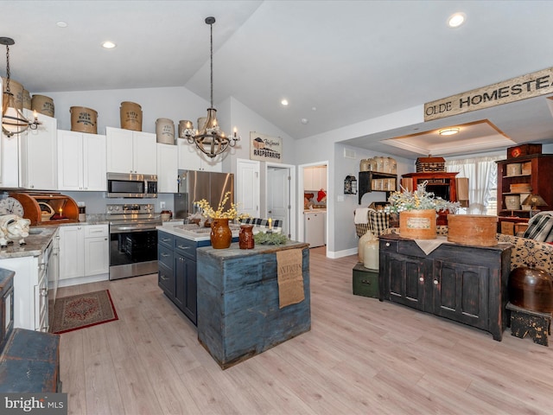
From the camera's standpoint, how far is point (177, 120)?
5336 millimetres

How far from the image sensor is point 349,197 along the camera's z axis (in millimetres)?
5988

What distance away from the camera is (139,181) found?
4469 millimetres

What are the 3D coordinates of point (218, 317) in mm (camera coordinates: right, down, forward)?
(-440, 831, 1966)

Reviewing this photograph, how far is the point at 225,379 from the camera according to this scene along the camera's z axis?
6.15ft

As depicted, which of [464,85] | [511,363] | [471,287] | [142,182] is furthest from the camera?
[142,182]

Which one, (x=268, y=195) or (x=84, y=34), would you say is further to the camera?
(x=268, y=195)

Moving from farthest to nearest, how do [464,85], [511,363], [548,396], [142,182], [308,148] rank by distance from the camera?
[308,148] → [142,182] → [464,85] → [511,363] → [548,396]

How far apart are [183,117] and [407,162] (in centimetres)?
634

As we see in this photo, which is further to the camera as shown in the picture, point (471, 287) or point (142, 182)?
point (142, 182)

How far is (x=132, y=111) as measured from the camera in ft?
14.6

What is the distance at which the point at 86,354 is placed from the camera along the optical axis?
2182mm

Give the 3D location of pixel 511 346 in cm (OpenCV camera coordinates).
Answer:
(207, 122, 229)

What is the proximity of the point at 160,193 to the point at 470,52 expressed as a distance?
501 centimetres

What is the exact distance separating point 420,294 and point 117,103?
5.60 meters

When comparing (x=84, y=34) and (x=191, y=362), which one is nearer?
(x=191, y=362)

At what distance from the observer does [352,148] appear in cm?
596

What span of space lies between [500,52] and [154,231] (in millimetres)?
5210

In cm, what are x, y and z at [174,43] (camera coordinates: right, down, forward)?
(-135, -215, 343)

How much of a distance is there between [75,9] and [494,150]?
8605 millimetres

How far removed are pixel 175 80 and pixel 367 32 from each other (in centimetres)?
351

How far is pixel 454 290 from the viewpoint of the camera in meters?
2.61

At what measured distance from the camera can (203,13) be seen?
2932 millimetres
